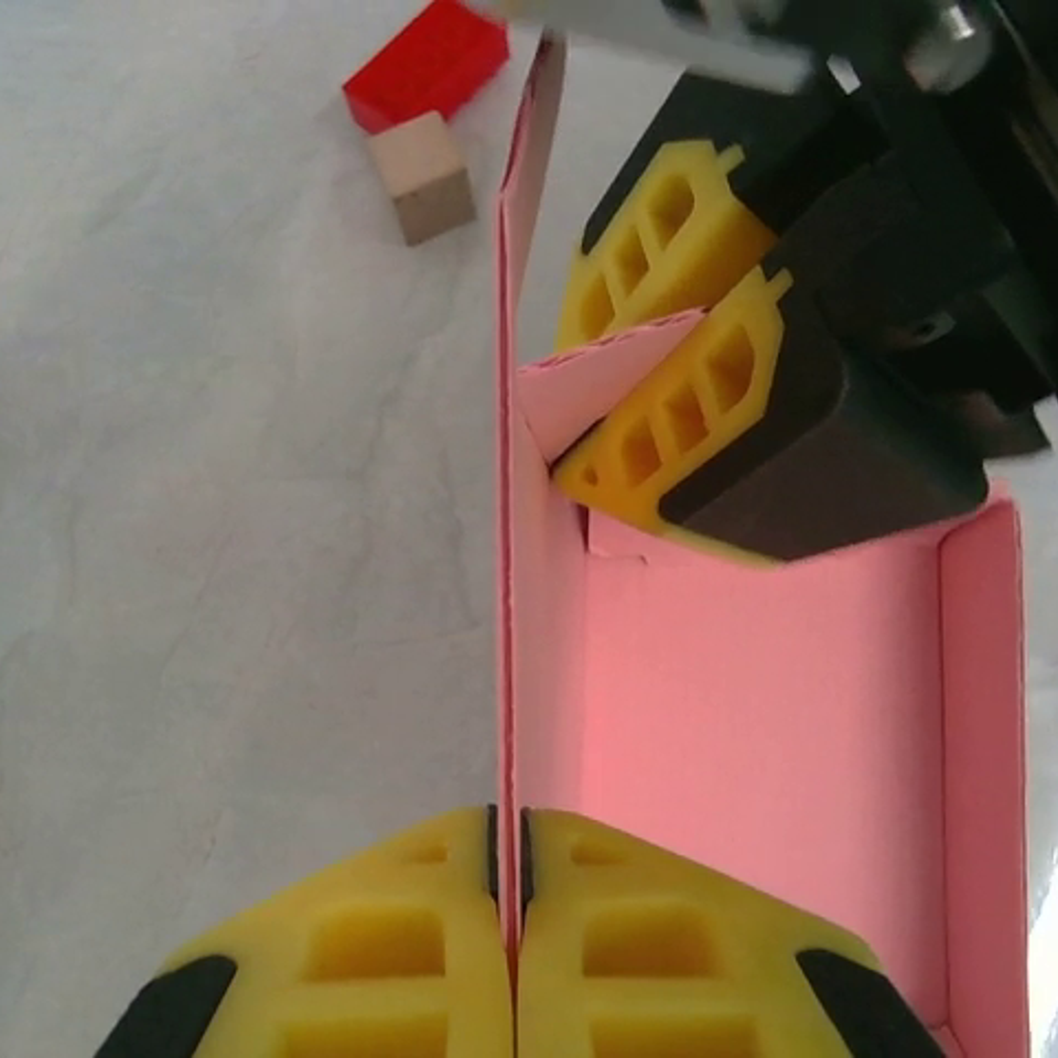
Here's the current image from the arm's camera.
Would a gripper entering from the left border of the photo reach the paper box at column 805, row 726 sooner than one entering from the right border? no
Suppose the image is cut in two down the middle and only the right piece is saved. Is the part of the paper box at column 805, row 726 in the saved piece? yes
